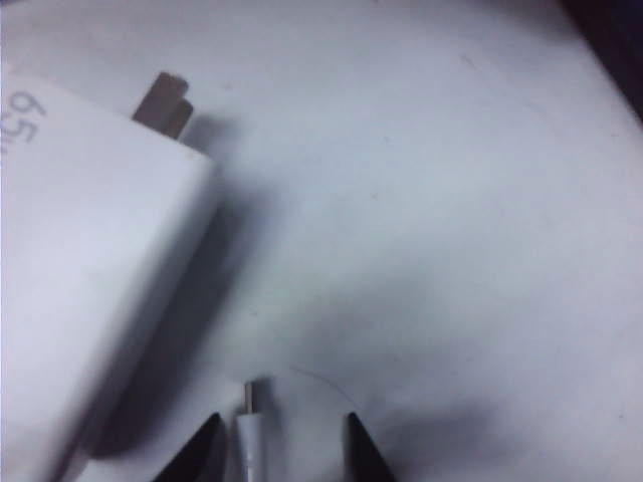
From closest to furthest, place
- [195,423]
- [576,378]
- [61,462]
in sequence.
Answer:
[61,462] → [195,423] → [576,378]

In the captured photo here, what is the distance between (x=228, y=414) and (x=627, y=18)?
0.530 feet

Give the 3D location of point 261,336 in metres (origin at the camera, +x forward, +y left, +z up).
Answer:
(0.112, 0.016, -0.024)

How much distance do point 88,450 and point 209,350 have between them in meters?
0.030

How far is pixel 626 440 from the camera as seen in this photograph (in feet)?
0.420

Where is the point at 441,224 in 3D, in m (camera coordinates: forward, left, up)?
(0.126, -0.031, 0.004)

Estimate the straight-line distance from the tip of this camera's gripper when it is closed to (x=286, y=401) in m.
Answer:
0.015

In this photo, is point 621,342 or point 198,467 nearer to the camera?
point 198,467

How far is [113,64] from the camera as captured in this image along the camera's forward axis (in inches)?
4.48

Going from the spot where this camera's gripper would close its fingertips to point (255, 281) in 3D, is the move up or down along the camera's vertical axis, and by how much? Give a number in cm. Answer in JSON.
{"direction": "up", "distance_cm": 2.7}

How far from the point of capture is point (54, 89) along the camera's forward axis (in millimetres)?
80

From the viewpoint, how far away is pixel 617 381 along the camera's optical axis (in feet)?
0.427

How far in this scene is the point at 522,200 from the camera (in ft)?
0.434

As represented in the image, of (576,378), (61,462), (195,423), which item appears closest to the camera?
(61,462)

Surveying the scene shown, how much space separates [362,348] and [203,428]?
44mm

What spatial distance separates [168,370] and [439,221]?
79mm

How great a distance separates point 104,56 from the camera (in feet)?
0.373

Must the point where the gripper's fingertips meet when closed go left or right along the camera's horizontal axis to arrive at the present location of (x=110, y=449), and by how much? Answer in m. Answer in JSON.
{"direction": "left", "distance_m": 0.039}

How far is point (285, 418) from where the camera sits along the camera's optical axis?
110mm

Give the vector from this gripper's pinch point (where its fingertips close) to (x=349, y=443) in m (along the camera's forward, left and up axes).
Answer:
(0.010, -0.014, -0.010)

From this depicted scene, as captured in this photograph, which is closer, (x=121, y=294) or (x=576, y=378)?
(x=121, y=294)

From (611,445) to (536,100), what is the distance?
0.101 m

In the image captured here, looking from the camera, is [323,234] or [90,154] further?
[323,234]

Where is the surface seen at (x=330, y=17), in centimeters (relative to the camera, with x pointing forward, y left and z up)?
(12.8, -0.1, 6.2)

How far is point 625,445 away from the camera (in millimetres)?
128

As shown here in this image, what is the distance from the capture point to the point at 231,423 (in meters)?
0.108

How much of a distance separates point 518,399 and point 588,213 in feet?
0.191
